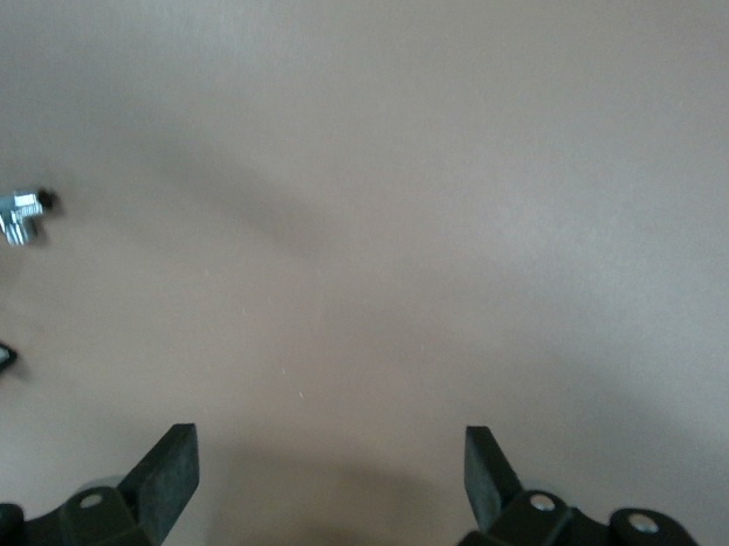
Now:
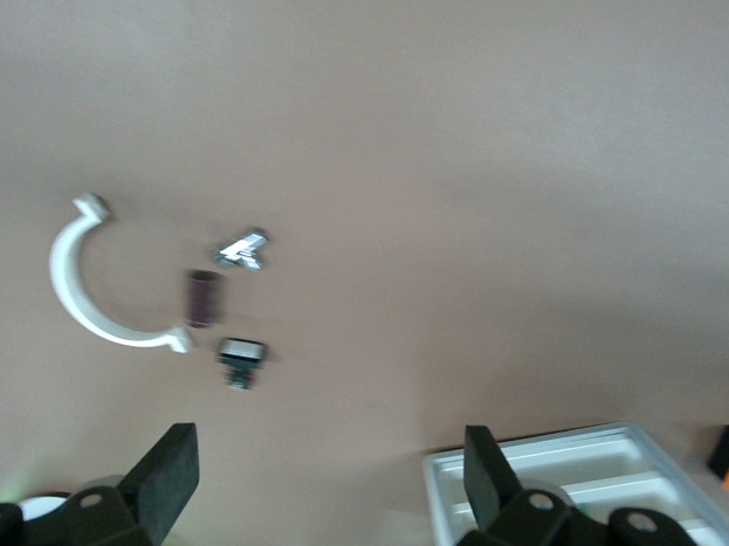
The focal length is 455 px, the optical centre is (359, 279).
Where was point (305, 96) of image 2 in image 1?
[159, 28]
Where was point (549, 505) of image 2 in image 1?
on the gripper
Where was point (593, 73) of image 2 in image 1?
[558, 142]
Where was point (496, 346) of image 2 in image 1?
[333, 461]
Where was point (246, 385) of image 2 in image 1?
out of view
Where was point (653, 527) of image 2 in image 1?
on the gripper
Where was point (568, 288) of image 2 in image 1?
[448, 416]
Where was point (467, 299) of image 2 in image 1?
[310, 386]
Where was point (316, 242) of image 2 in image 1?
[123, 237]
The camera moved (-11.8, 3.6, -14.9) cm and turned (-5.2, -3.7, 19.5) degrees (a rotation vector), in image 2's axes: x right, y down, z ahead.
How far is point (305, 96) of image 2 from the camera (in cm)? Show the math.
In image 1: (159, 28)
Lens distortion: small
Without the rotation = (159, 28) rotated by (5.2, 3.7, -19.5) degrees = (105, 61)
Parallax in x = 105 - 305 = -200 px
Pixels from centre = 105 - 359 = -254 px
Depth = (focal length × move right - pixels from centre × move ahead) / parallax = (455 × (-11.8) - (-254) × (-14.9)) / (-200) = (-5369 - 3784.6) / (-200) = -9153.6 / (-200) = 45.8 cm
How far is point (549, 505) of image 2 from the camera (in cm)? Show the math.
In image 1: it moves with the camera, so can't triangulate
Depth by eye ≈ 10.4 cm
